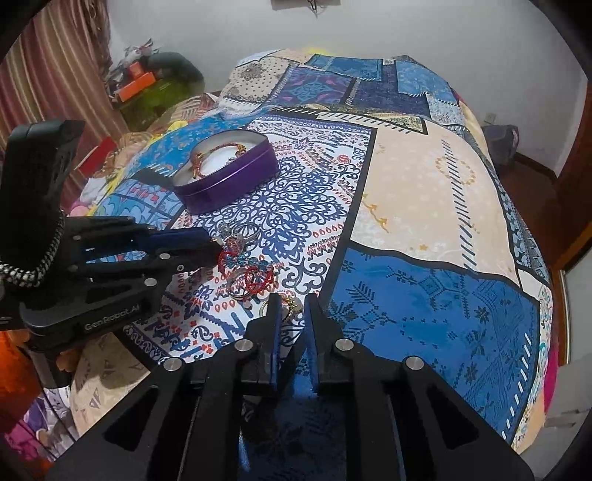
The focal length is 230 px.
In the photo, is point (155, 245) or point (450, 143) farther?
point (450, 143)

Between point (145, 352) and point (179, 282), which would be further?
point (179, 282)

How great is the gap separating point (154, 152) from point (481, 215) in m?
0.46

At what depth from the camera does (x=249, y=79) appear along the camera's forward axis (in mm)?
530

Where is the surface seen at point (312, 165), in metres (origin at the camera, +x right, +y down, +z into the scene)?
(0.025, -0.082, 0.227)

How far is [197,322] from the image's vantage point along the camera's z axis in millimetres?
131

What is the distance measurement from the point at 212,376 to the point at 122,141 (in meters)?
1.27

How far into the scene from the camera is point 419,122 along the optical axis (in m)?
0.28

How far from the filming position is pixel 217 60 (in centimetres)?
121.2

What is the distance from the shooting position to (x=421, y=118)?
11.44 inches

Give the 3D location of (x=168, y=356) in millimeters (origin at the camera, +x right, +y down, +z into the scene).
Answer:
(-75, 69, 115)

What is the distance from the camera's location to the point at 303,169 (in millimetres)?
225

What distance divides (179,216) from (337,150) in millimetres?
187

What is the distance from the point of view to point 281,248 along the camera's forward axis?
0.16 m

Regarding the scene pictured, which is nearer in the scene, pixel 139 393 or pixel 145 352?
pixel 139 393

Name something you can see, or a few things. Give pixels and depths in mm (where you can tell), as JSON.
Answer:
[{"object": "bed", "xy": [425, 207], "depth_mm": 177}, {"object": "striped curtain", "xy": [70, 70]}]

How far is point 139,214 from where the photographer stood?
0.22m
